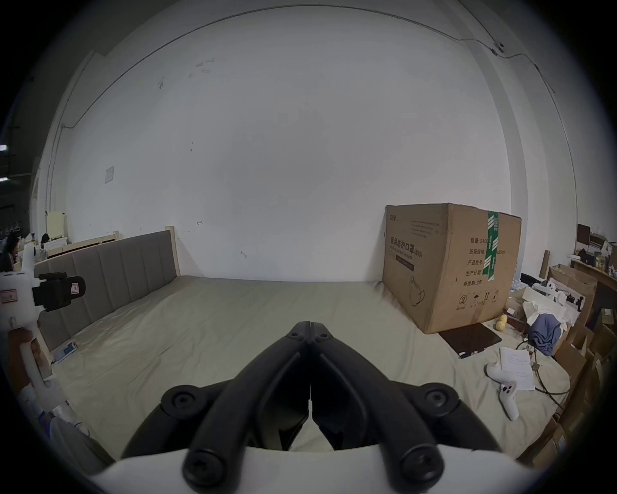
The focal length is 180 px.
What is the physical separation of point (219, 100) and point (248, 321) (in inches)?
57.64

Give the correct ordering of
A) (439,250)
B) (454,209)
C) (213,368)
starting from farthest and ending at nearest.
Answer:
(439,250), (454,209), (213,368)

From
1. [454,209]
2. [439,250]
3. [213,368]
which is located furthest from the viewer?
[439,250]

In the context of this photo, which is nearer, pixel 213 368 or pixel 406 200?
pixel 213 368

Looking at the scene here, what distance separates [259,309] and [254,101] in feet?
4.281

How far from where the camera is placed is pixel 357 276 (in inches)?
45.84

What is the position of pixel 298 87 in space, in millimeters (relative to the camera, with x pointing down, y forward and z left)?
(-1086, 934, 69)

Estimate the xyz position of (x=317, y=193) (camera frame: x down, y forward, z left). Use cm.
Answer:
(-32.7, 107.7, -5.8)

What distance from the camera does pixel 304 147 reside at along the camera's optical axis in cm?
102.3

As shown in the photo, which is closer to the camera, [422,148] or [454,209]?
[454,209]

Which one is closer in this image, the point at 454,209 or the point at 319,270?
the point at 454,209

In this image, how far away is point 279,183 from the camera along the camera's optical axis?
1074 mm

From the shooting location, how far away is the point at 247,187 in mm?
1084

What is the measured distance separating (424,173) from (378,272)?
74.7 centimetres

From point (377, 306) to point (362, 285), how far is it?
0.276 meters

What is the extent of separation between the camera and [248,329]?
2.083 ft

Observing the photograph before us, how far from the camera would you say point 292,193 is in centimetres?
108.3

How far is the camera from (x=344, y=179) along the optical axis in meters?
1.054

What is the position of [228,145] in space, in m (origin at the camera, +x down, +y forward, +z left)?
(-0.682, 1.029, 0.537)

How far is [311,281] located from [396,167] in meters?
0.931

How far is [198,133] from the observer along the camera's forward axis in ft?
3.306

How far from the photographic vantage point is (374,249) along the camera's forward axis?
112.9cm

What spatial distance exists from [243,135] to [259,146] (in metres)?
0.151
